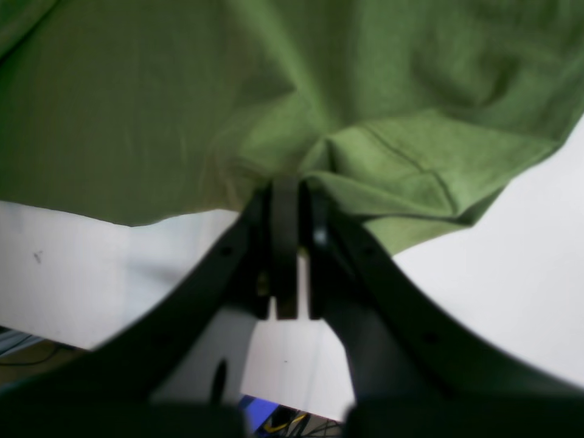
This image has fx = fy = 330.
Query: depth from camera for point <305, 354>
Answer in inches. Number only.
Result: 9.7
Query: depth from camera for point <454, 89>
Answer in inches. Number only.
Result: 6.6
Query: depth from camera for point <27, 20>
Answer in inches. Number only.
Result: 12.6
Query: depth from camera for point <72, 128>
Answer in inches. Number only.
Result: 12.0
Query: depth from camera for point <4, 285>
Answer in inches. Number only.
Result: 16.7
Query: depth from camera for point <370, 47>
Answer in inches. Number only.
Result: 7.5
